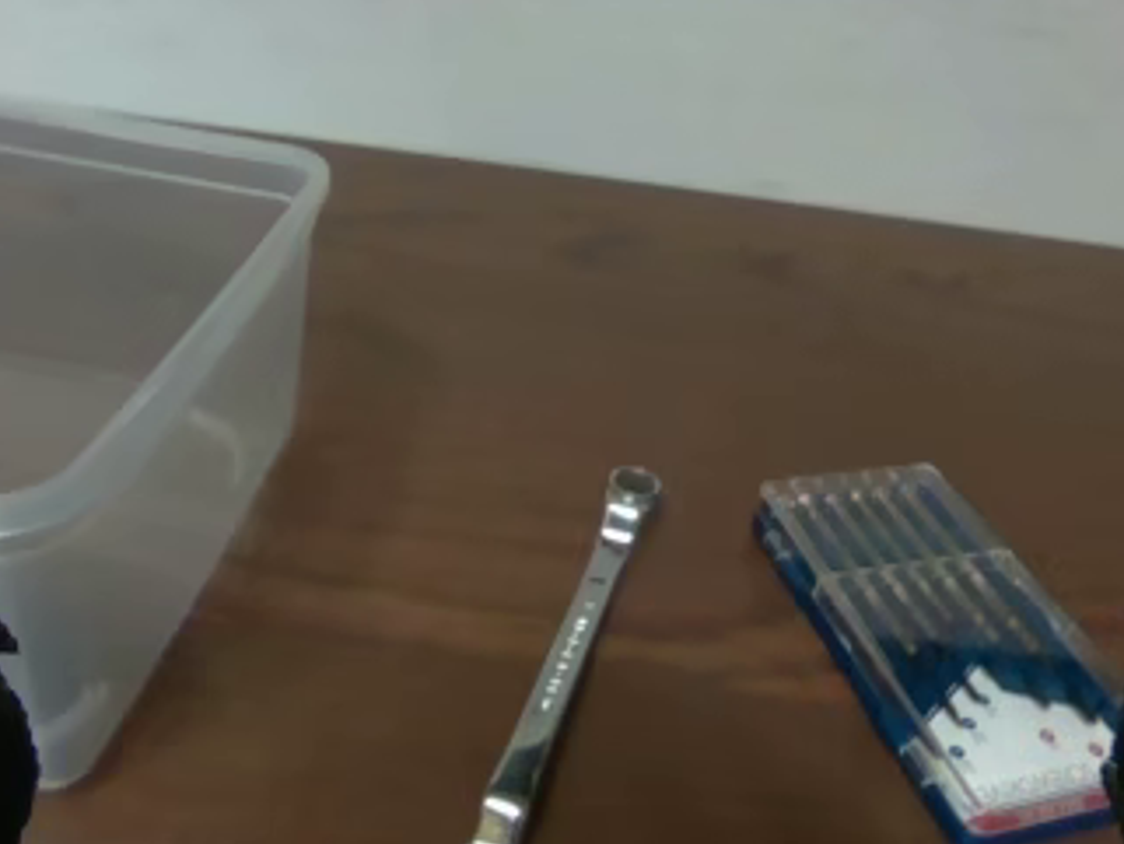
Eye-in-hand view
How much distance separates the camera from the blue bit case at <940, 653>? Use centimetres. 33.2 cm
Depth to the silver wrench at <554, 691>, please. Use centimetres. 31.4 cm
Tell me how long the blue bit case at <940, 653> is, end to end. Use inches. 5.3 in
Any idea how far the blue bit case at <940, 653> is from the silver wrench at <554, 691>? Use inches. 4.5 in
